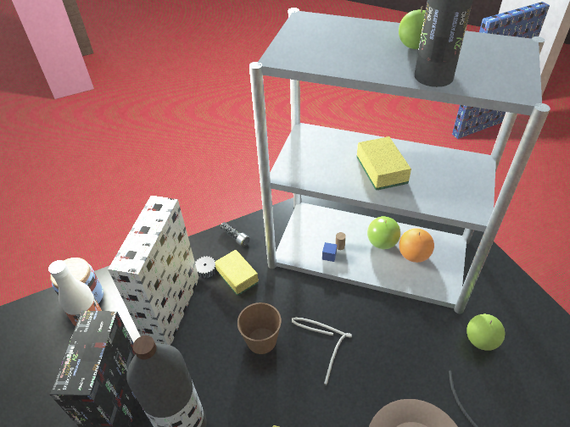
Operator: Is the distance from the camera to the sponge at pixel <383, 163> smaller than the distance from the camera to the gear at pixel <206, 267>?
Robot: yes
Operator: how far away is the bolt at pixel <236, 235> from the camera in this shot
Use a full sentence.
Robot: Along the camera's viewing axis, the bolt at pixel <236, 235> is 122.6 cm out.
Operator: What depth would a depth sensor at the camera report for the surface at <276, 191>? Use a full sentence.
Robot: The distance between the lens and the surface at <276, 191> is 254.6 cm.
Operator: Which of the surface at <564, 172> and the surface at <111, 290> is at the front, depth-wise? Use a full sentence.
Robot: Of the two, the surface at <564, 172> and the surface at <111, 290>, the one nearest the camera is the surface at <111, 290>.
